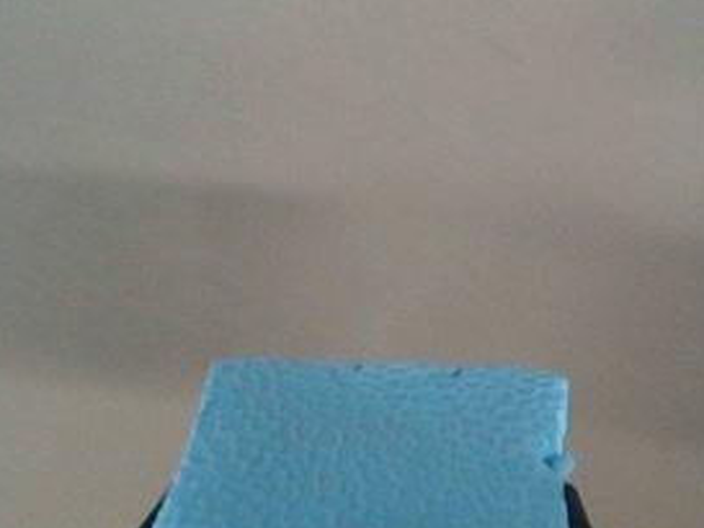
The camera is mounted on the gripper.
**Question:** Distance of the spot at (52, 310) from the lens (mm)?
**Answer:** 338mm.

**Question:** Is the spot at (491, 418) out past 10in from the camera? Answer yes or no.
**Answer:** No.

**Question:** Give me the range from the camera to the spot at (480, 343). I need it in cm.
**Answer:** 31.8cm.

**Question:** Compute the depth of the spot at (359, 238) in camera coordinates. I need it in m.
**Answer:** 0.312m.

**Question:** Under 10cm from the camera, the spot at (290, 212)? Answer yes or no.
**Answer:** No.

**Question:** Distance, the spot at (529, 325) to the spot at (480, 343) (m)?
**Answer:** 0.017m.

